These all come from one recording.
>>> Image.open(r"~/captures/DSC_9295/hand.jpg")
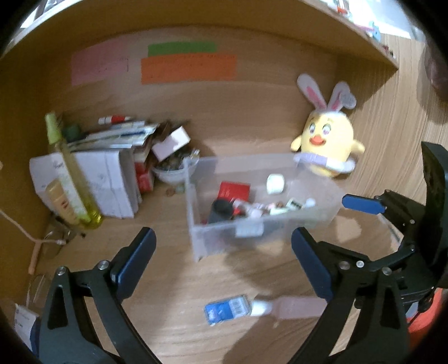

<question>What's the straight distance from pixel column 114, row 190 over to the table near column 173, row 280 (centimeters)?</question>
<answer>17 centimetres</answer>
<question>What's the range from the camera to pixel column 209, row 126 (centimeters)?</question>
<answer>40 centimetres</answer>
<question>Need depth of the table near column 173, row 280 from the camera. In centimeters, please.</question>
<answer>20 centimetres</answer>
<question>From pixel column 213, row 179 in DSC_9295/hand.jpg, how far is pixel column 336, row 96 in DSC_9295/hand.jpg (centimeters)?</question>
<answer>40 centimetres</answer>
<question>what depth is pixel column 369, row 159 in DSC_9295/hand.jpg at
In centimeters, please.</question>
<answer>33 centimetres</answer>
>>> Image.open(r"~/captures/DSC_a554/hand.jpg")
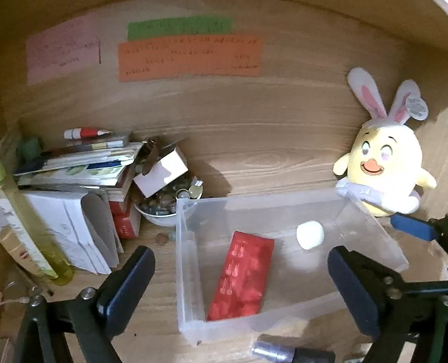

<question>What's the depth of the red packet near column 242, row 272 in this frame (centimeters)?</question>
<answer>25 centimetres</answer>
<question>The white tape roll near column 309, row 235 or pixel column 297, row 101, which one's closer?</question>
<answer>the white tape roll near column 309, row 235</answer>
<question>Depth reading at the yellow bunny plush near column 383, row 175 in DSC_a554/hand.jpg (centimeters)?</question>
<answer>29 centimetres</answer>
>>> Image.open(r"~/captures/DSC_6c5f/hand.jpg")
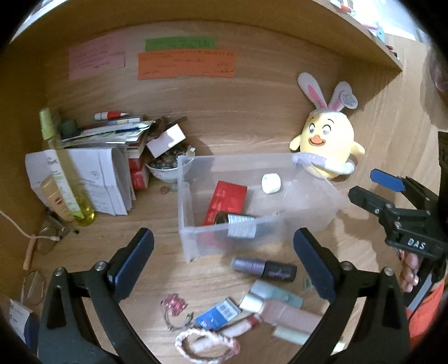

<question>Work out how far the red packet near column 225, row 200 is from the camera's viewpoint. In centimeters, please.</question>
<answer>29 centimetres</answer>
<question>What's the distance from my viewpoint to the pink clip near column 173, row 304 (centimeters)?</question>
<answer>17 centimetres</answer>
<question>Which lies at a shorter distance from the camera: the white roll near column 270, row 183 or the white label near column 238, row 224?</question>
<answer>the white label</answer>
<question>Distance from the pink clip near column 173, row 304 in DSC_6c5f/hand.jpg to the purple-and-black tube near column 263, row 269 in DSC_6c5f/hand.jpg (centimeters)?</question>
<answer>12 centimetres</answer>
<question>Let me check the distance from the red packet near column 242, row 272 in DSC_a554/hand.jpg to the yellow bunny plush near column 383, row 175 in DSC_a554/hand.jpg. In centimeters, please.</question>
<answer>27 centimetres</answer>
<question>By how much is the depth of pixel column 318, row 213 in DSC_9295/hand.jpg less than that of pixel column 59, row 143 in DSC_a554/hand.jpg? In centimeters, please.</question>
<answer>5 centimetres</answer>
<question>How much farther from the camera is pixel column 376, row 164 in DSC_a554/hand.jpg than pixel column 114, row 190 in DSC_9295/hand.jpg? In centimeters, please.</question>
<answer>6 centimetres</answer>
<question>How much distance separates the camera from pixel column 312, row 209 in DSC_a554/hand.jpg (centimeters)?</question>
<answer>31 centimetres</answer>
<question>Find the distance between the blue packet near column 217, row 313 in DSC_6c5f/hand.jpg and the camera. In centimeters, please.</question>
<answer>16 centimetres</answer>
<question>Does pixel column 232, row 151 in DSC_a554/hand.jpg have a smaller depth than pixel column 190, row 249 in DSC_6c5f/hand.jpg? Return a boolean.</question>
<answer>false</answer>
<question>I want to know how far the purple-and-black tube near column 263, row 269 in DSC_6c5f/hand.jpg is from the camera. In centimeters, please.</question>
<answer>20 centimetres</answer>
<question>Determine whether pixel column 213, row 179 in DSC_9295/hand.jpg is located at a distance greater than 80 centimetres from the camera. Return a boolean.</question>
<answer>false</answer>
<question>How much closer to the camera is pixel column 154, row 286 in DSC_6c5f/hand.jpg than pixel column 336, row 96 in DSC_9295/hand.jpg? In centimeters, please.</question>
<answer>17 centimetres</answer>
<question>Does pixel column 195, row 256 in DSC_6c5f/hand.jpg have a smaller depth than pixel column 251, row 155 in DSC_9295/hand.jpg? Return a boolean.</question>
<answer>true</answer>
